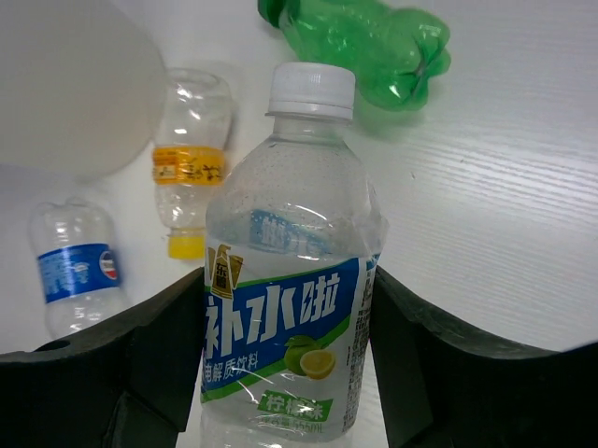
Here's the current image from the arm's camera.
more distant of the point at (x=322, y=122) / the point at (x=434, y=319): The point at (x=322, y=122)
farther of the point at (x=338, y=21) and the point at (x=283, y=313): The point at (x=338, y=21)
Euclidean distance the point at (x=322, y=122) to the point at (x=77, y=49): 8.8 inches
depth to the point at (x=311, y=70): 4.7 inches
the point at (x=77, y=49) range from camera: 9.9 inches
measured depth of the point at (x=117, y=341): 3.0 inches
spatial distance the point at (x=338, y=21) to the point at (x=434, y=319): 8.6 inches
